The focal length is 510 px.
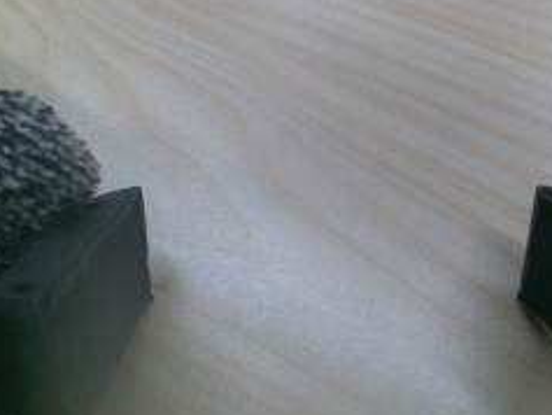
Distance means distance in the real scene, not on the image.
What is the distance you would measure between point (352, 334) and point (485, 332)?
0.026 m

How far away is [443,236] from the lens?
10.8cm

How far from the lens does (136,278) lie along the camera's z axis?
85mm

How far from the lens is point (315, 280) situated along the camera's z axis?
0.342 ft

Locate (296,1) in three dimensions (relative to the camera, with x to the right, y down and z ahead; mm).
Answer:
(6, -58, 141)

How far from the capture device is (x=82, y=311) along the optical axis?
0.064 meters

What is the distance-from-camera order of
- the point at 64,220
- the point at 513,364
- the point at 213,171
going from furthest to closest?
the point at 213,171, the point at 513,364, the point at 64,220

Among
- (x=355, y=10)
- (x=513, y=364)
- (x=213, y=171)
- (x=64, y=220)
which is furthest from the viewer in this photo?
(x=355, y=10)

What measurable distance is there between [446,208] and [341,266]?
0.089 feet

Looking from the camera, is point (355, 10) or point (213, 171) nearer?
point (213, 171)

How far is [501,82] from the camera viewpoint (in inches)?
4.94

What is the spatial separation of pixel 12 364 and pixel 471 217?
90 mm

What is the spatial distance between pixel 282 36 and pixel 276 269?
0.066 meters

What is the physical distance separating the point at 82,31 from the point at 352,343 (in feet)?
0.355

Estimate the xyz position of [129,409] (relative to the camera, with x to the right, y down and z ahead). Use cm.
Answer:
(-2.7, 3.7, 9.5)

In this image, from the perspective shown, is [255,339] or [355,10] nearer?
[255,339]

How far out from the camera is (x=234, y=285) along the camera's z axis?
10.5 cm

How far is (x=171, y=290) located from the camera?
105 mm

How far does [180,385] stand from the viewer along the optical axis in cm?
9.6

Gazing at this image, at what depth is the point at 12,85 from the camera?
130 mm

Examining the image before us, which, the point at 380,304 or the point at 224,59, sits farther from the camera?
the point at 224,59

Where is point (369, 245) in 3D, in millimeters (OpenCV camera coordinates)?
(20, 8, 107)
